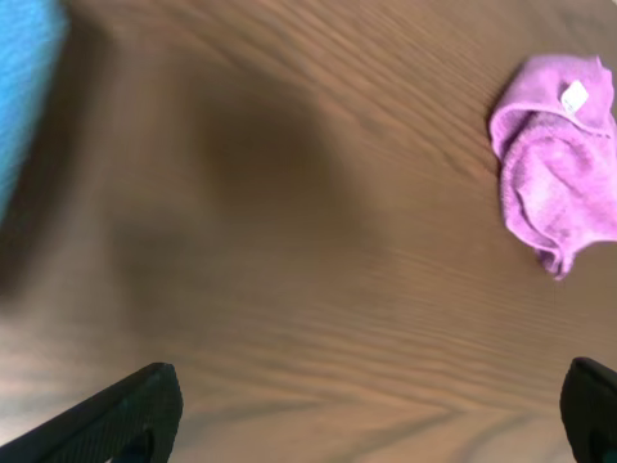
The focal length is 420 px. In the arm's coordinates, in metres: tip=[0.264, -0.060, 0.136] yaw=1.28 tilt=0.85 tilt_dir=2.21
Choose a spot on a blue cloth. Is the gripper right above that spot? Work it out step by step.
Blue cloth: pixel (7, 32)
Where the gripper would land: (201, 341)
Gap right in the image ≈ -0.082 m
Gap up in the image ≈ 0.093 m
Image right, in the arm's axes = (cos(yaw), sin(yaw)) = (cos(1.28), sin(1.28)) = (0.287, 0.958)
Image up, in the arm's axes = (-sin(yaw), cos(yaw)) = (-0.958, 0.287)
Move = gap right × image right + gap up × image up = -0.082 × (0.287, 0.958) + 0.093 × (-0.958, 0.287) = (-0.113, -0.052) m
Goal = tip + move = (0.264, -0.060) + (-0.113, -0.052) = (0.151, -0.112) m
Length of the move = √((-0.113)² + (-0.052)²) = 0.124 m
Lined up (within 0.02 m)? 0.124 ≥ 0.02, so no
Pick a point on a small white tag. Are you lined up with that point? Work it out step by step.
Small white tag: pixel (575, 95)
Where the gripper would land: (201, 341)
Gap right in the image ≈ 0.285 m
Gap up in the image ≈ 0.204 m
Image right, in the arm's axes = (cos(yaw), sin(yaw)) = (cos(1.28), sin(1.28)) = (0.287, 0.958)
Image up, in the arm's axes = (-sin(yaw), cos(yaw)) = (-0.958, 0.287)
Move = gap right × image right + gap up × image up = 0.285 × (0.287, 0.958) + 0.204 × (-0.958, 0.287) = (-0.114, 0.332) m
Goal = tip + move = (0.264, -0.060) + (-0.114, 0.332) = (0.150, 0.272) m
Length of the move = √((-0.114)² + 0.332²) = 0.351 m
Lined up (within 0.02 m)? 0.351 ≥ 0.02, so no
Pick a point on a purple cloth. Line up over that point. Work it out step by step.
Purple cloth: pixel (570, 175)
Where the gripper would land: (201, 341)
Gap right in the image ≈ 0.285 m
Gap up in the image ≈ 0.134 m
Image right, in the arm's axes = (cos(yaw), sin(yaw)) = (cos(1.28), sin(1.28)) = (0.287, 0.958)
Image up, in the arm's axes = (-sin(yaw), cos(yaw)) = (-0.958, 0.287)
Move = gap right × image right + gap up × image up = 0.285 × (0.287, 0.958) + 0.134 × (-0.958, 0.287) = (-0.047, 0.311) m
Goal = tip + move = (0.264, -0.060) + (-0.047, 0.311) = (0.217, 0.251) m
Length of the move = √((-0.047)² + 0.311²) = 0.315 m
Already lined up (within 0.02 m)? 0.315 ≥ 0.02, so no
